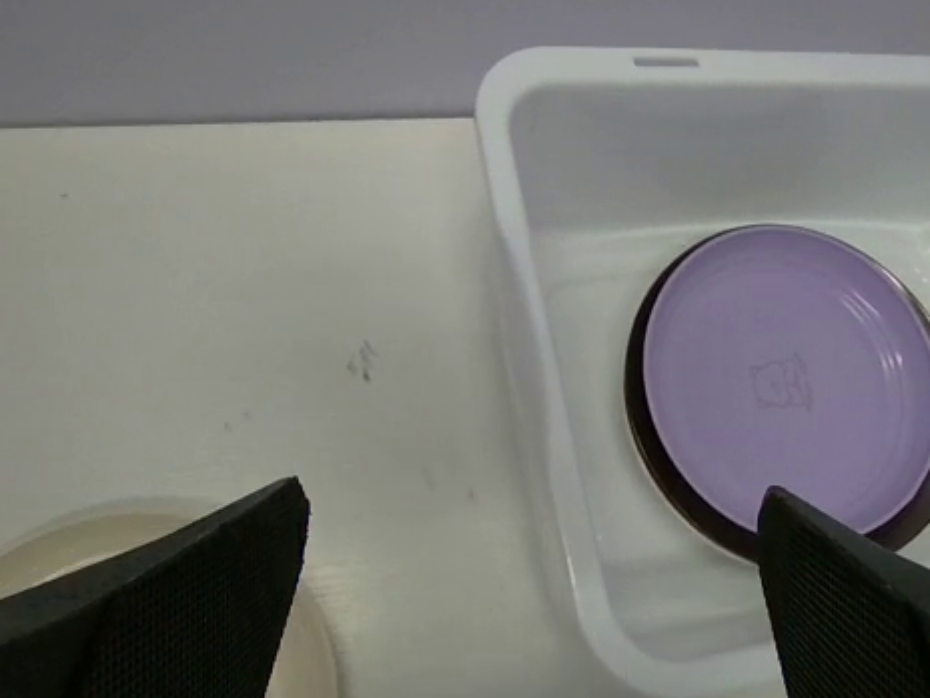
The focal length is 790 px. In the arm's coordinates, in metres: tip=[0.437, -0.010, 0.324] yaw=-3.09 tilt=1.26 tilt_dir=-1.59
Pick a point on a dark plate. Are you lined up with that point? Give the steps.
Dark plate: at (638, 418)
Going straight down, the gripper lands at: (418, 630)
Offset right in the image: about 0.112 m
Offset up in the image: about 0.116 m
Image right, in the arm's axes = (cos(yaw), sin(yaw)) = (cos(-3.09), sin(-3.09)) = (-0.999, -0.052)
Image up, in the arm's axes = (-sin(yaw), cos(yaw)) = (0.052, -0.999)
Move = offset right * image right + offset up * image up = 0.112 * (-0.999, -0.052) + 0.116 * (0.052, -0.999) = (-0.106, -0.122) m
Goal = tip + move = (0.437, -0.010) + (-0.106, -0.122) = (0.331, -0.132) m
Length of the move = sqrt((-0.106)^2 + (-0.122)^2) = 0.162 m
Lined up (within 0.02 m)? 0.162 >= 0.02, so no
